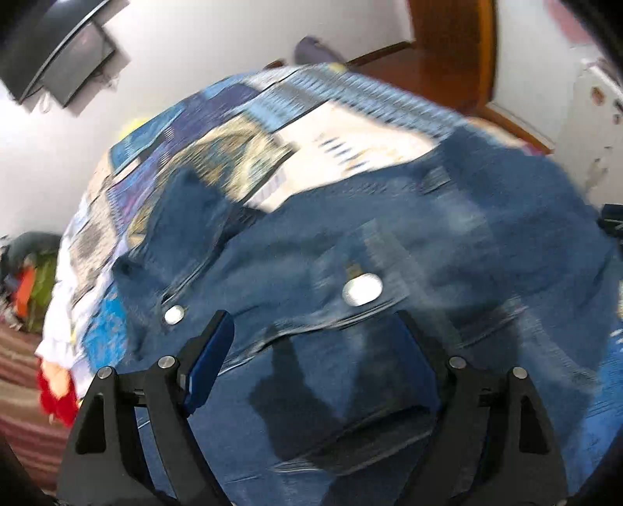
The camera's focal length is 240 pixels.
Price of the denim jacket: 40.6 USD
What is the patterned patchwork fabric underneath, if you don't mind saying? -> The blue denim garment
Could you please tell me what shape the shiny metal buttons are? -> Round, like discs
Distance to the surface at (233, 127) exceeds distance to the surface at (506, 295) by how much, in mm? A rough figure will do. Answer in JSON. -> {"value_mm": 196}
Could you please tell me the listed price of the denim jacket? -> The listed price of the denim jacket is 40.6 USD.
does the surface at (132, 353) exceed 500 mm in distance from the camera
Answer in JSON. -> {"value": false}
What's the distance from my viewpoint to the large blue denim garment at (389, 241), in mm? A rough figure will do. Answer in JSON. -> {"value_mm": 141}
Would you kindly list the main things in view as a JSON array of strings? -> ["blue denim garment", "metal buttons", "patterned patchwork fabric", "black gripper fingers", "white wall", "black screen-like object"]
